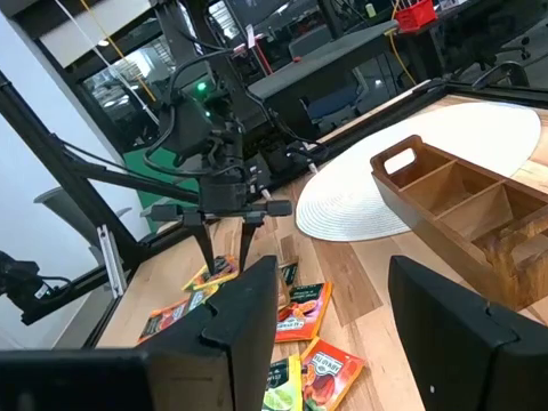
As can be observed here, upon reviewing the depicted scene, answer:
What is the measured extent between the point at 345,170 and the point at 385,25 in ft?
2.392

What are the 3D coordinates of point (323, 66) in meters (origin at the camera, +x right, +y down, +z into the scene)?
(0.145, -0.399, 1.058)

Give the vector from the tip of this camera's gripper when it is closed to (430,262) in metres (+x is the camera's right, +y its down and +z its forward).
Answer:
(0.130, 0.035, 0.234)

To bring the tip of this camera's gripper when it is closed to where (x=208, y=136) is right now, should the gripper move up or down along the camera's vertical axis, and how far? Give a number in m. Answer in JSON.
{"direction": "up", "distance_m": 0.097}

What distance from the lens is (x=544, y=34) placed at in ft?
10.968

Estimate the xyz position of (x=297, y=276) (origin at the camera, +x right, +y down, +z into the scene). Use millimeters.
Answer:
(29, 85, 442)

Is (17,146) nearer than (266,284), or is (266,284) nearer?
(266,284)

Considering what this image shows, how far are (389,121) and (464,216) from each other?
50.4 cm

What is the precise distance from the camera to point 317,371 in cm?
30.0

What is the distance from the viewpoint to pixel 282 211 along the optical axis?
494 millimetres

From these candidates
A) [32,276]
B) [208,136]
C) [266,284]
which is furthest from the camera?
[32,276]

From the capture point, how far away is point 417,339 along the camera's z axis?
83 mm

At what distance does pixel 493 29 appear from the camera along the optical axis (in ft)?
10.638

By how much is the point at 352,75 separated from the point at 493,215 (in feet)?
3.183

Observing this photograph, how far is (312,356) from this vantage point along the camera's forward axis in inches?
12.48

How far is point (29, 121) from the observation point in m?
0.705

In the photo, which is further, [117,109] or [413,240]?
[117,109]

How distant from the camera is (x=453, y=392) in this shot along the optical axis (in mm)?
68

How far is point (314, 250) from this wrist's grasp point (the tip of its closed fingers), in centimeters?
36.9

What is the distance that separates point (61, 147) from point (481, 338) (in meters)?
0.816

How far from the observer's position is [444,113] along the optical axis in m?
0.630

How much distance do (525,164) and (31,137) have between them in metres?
0.795

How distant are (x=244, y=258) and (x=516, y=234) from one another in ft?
1.141

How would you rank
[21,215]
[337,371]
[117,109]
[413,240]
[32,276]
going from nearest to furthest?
[337,371]
[413,240]
[32,276]
[21,215]
[117,109]

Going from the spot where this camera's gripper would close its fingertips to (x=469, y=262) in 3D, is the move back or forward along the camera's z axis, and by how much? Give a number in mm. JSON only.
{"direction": "forward", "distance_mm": 170}

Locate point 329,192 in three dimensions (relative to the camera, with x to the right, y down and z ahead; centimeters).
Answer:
(9.1, -2.1, 60.1)
